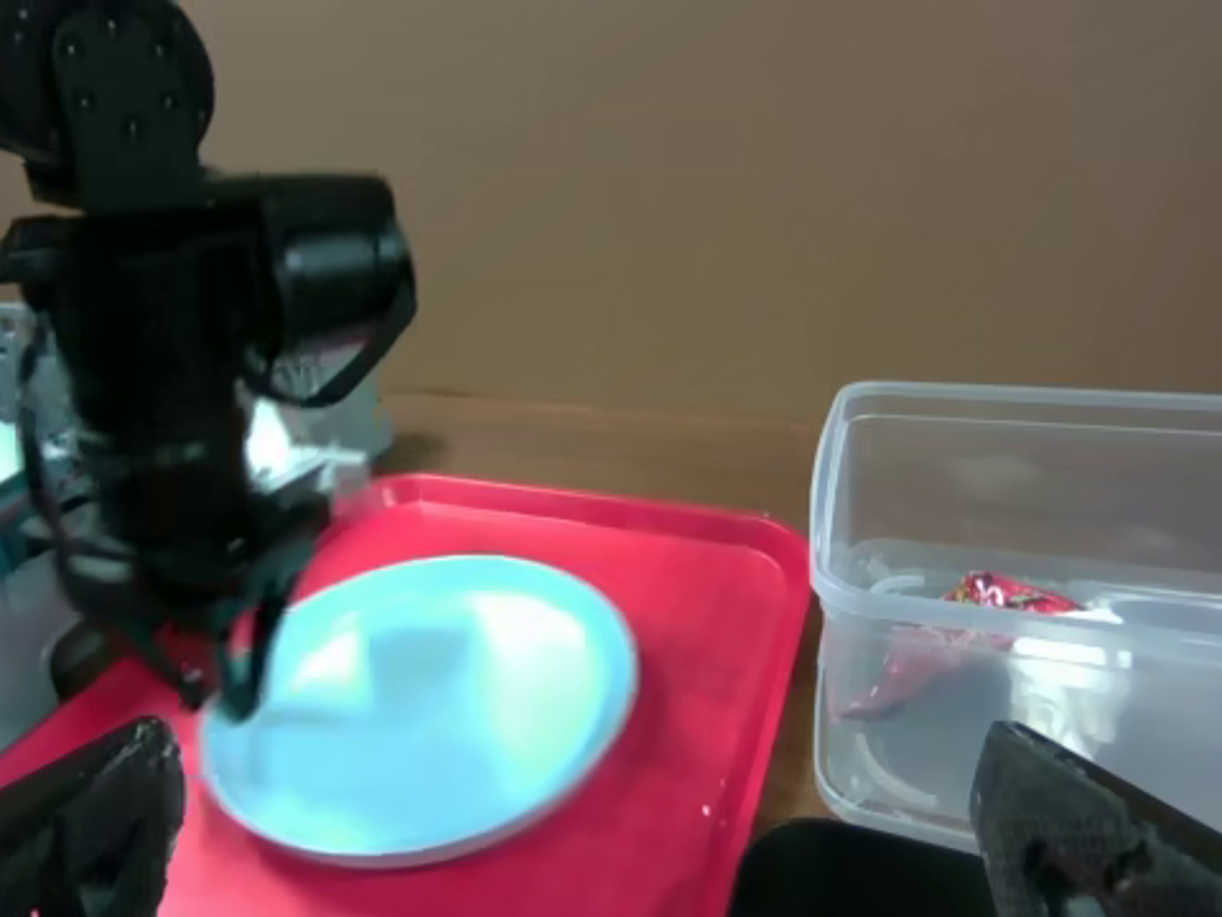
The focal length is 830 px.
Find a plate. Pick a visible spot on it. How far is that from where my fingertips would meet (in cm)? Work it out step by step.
Where the fingertips would meet: pixel (576, 759), depth ≈ 9.5 cm
Plate: pixel (436, 724), depth ≈ 35.3 cm
Ahead = object depth - fingertip depth = 35.3 - 9.5 = 25.8 cm
Right of the fingertips ≈ -6.0 cm
Down from the fingertips ≈ 8.0 cm
Total distance = √(ahead² + right² + down²) = √(25.8² + (-6.0)² + 8.0²) = 27.7 cm
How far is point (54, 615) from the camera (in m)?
0.393
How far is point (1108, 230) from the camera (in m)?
0.497
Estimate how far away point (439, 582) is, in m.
0.431
